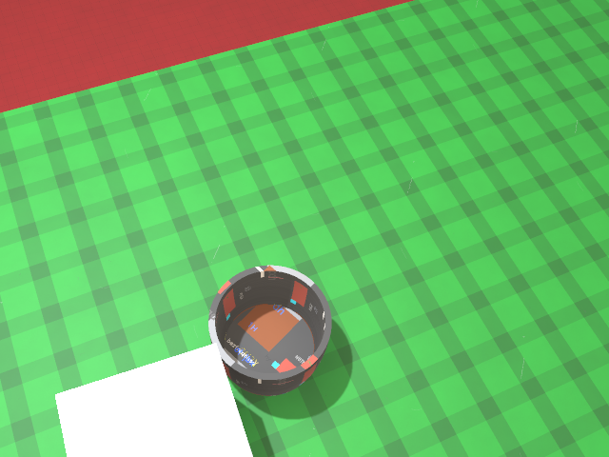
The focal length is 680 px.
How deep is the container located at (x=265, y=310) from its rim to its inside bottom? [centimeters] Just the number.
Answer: 5.2
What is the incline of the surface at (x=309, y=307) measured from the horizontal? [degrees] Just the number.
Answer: 85
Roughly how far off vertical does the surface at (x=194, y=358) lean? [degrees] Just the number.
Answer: 90
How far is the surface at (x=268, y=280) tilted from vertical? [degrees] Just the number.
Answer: 2
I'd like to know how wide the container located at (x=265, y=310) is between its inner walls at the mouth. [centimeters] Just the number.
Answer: 8.1
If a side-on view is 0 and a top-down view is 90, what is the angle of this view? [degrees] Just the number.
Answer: 59
